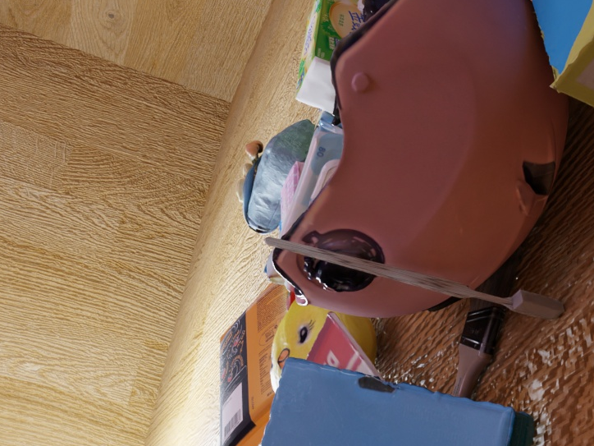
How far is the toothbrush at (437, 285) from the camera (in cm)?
40.8
